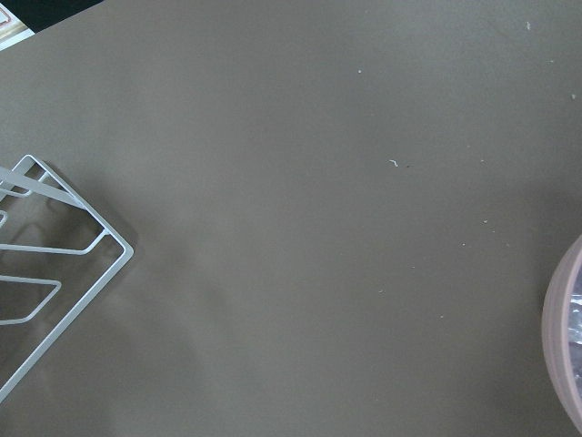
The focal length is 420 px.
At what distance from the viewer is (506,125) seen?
13.65 inches

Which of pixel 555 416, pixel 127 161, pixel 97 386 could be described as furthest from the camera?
pixel 127 161

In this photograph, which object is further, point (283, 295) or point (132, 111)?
point (132, 111)

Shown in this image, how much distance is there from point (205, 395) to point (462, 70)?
1.118 ft

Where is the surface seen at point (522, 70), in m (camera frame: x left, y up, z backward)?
(-0.194, 0.126, -0.353)

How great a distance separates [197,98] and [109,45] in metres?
0.106

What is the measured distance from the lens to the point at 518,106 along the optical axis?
13.72 inches

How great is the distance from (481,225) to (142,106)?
1.014 feet

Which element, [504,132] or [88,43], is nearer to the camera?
[504,132]

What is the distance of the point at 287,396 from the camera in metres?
0.327

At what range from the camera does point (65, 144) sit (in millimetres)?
385

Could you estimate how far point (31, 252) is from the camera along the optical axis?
369 millimetres

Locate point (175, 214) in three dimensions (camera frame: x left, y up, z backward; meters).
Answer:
(0.100, 0.006, -0.363)

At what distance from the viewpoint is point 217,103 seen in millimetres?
376

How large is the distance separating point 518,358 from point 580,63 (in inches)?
9.71

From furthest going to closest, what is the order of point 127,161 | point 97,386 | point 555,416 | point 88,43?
1. point 88,43
2. point 127,161
3. point 97,386
4. point 555,416

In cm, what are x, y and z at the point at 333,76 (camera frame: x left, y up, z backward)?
(-3.7, 12.7, -37.0)

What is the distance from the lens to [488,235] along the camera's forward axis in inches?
13.12

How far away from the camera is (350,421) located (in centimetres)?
32.0

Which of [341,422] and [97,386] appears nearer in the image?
[341,422]

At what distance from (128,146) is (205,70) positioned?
0.317 ft

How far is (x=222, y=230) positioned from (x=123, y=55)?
0.195m

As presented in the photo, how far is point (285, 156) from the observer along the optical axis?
14.24 inches
